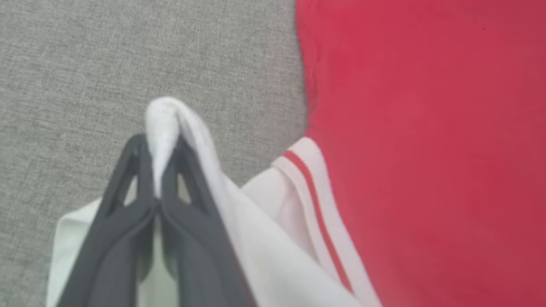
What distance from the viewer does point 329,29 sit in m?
0.226

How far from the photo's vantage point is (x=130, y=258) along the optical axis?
0.227 ft

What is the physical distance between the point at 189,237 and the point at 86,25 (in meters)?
0.145

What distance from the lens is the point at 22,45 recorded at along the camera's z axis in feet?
0.534

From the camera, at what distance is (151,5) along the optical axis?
0.203 m

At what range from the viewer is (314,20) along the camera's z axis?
0.229 metres

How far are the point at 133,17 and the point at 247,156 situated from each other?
0.293 feet

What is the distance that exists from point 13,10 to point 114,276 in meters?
0.164

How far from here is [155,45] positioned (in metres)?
0.187

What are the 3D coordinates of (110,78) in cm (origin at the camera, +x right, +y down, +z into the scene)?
(-6.5, -3.0, 16.7)

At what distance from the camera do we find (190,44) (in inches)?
7.63

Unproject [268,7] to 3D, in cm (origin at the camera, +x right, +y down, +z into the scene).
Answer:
(-0.2, -7.7, 23.1)

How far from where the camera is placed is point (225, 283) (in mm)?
69

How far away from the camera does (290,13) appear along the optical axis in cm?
23.4

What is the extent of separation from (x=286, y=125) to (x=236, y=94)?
24mm

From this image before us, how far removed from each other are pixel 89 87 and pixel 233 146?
0.061 metres

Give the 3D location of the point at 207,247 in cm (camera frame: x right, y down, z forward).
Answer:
(-1.1, 1.5, 7.3)
